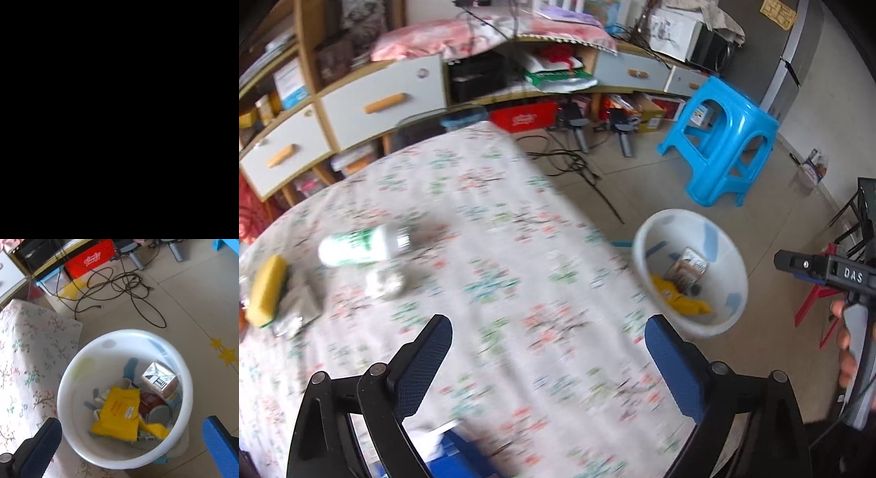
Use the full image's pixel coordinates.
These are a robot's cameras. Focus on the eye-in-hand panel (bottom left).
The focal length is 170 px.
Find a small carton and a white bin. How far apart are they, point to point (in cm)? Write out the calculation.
Small carton: at (159, 380), depth ≈ 25.5 cm
White bin: at (184, 409), depth ≈ 19.6 cm
Difference across the image ≈ 3.8 cm
Depth difference = 25.5 - 19.6 = 5.9 cm
Total distance = sqrt(difference across the image^2 + depth difference^2) = sqrt(3.8^2 + 5.9^2) = 7.0 cm
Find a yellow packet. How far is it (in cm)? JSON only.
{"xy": [120, 411], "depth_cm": 27.0}
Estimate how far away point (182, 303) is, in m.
0.56
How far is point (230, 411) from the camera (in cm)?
39.0
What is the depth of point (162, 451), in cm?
18.0
